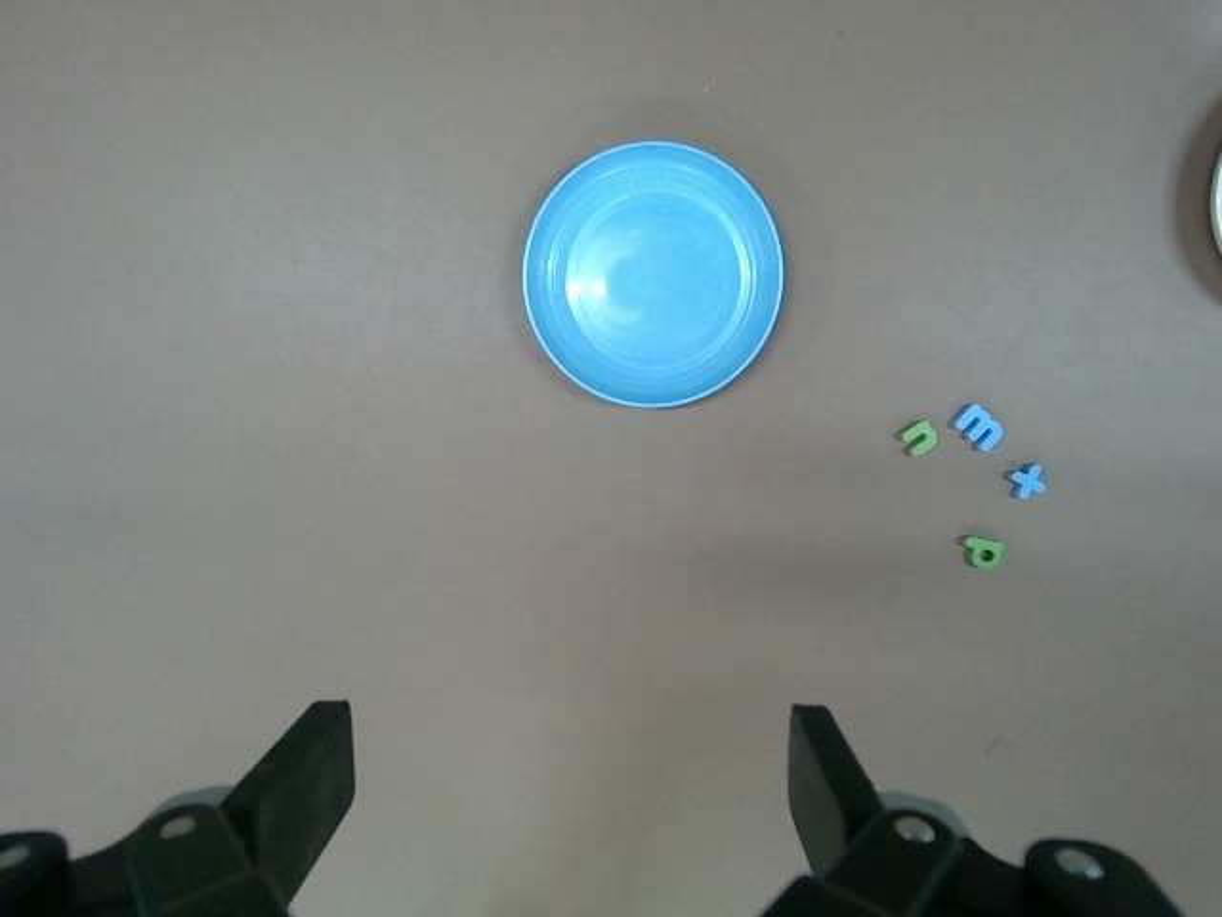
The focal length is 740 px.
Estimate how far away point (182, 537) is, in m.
0.62
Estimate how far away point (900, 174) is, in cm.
57.5
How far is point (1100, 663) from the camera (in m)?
0.63
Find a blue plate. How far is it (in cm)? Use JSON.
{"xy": [652, 268], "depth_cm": 58.3}
